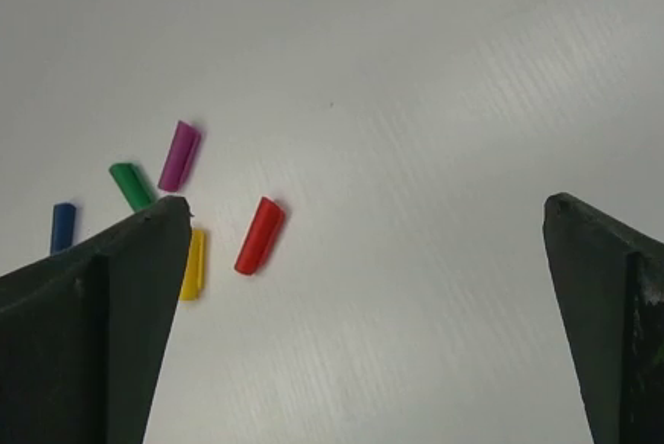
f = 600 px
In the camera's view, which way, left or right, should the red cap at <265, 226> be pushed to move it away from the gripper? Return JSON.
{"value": "left"}

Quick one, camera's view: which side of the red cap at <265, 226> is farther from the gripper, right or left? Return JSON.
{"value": "left"}

